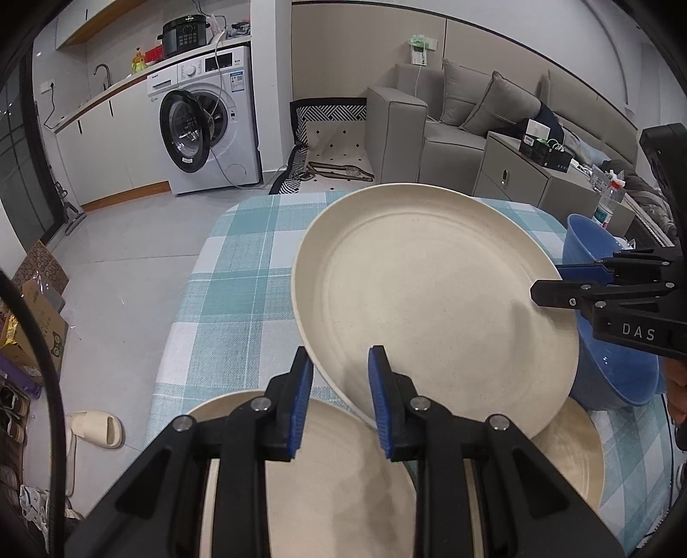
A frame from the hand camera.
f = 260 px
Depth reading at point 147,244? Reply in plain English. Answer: The camera is 108.1 cm from point 147,244.
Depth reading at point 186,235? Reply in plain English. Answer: The camera is 112.2 cm from point 186,235.
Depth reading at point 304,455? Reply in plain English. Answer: The camera is 16.8 cm from point 304,455.
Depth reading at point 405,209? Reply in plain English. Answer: The camera is 20.2 cm from point 405,209.
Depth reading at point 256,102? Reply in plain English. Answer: The camera is 107.6 cm from point 256,102.
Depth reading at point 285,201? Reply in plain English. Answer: The camera is 41.6 cm from point 285,201.
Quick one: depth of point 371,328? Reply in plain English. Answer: About 14.8 cm.
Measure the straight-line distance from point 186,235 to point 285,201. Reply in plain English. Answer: Around 97.7 cm, point to point.
